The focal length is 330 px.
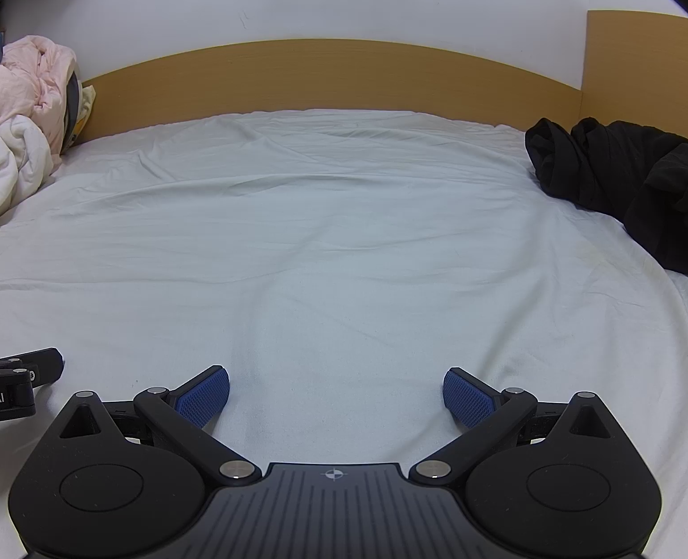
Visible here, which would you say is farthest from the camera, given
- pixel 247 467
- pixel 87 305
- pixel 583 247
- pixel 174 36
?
pixel 174 36

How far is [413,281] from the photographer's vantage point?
20.6cm

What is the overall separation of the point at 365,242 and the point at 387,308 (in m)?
0.076

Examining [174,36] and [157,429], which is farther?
[174,36]

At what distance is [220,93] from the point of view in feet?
2.521

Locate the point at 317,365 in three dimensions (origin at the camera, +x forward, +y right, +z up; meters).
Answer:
(0.150, -0.012, -0.039)

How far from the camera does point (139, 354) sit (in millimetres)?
150

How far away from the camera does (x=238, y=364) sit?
0.490 ft

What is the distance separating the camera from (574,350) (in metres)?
0.157

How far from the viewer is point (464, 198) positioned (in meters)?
0.335

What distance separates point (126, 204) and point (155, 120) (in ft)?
2.225

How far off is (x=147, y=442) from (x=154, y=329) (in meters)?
0.106

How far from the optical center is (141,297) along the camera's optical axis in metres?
0.189

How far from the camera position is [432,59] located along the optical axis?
739 mm

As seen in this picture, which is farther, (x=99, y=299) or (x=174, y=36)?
(x=174, y=36)

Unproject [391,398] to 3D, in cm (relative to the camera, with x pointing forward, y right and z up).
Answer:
(13.5, 2.0, -5.1)

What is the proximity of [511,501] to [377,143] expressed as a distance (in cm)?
55.1

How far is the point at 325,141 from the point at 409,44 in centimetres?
49.3

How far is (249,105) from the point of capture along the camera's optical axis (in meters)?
0.792

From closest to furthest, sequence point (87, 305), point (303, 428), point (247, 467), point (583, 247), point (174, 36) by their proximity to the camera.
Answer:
point (247, 467), point (303, 428), point (87, 305), point (583, 247), point (174, 36)

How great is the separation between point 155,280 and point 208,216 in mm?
100

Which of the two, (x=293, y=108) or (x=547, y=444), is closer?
(x=547, y=444)

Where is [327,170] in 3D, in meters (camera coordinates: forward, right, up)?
(0.392, -0.020, 0.133)
